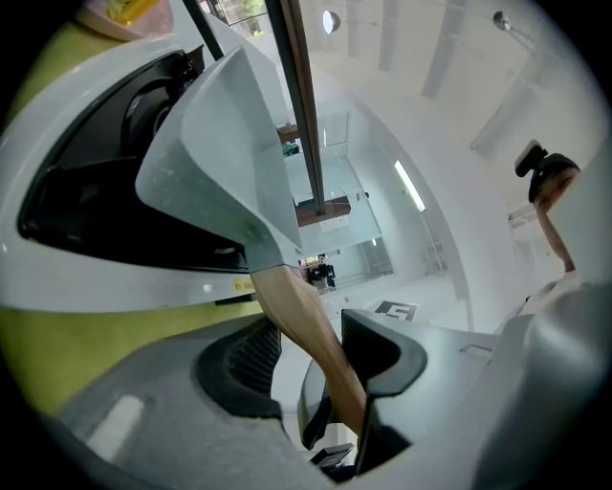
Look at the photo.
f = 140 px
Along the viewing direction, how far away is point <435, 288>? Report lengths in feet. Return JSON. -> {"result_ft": 6.2}
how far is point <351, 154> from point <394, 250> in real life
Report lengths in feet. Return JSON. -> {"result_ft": 9.3}
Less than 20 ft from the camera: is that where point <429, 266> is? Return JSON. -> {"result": true}
